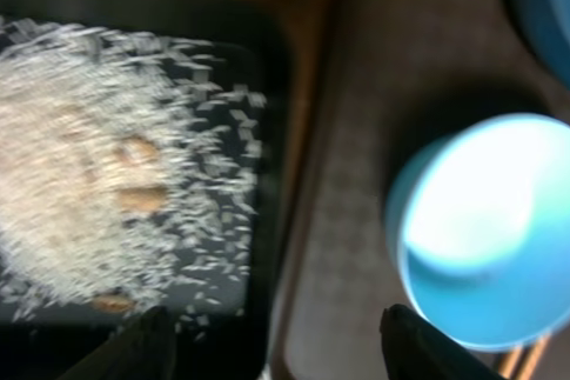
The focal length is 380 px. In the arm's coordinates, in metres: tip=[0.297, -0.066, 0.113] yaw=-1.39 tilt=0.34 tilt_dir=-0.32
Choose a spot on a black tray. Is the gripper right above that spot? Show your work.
Black tray: at (7, 359)
Spot straight below the gripper: (237, 216)
Offset right in the picture ~ -0.121 m
Offset up in the picture ~ -0.072 m
Picture right, in the arm's axes = (cos(yaw), sin(yaw)) = (cos(-1.39), sin(-1.39)) = (0.180, -0.984)
Picture up, in the arm's axes = (-sin(yaw), cos(yaw)) = (0.984, 0.180)
Move = offset right * picture right + offset up * picture up = -0.121 * (0.180, -0.984) + (-0.072) * (0.984, 0.180) = (-0.093, 0.106) m
Target = tip + move = (0.297, -0.066) + (-0.093, 0.106) = (0.204, 0.040) m
Distance to move = sqrt((-0.093)**2 + 0.106**2) = 0.141 m
Lined up (within 0.02 m)? 0.141 >= 0.02, so no
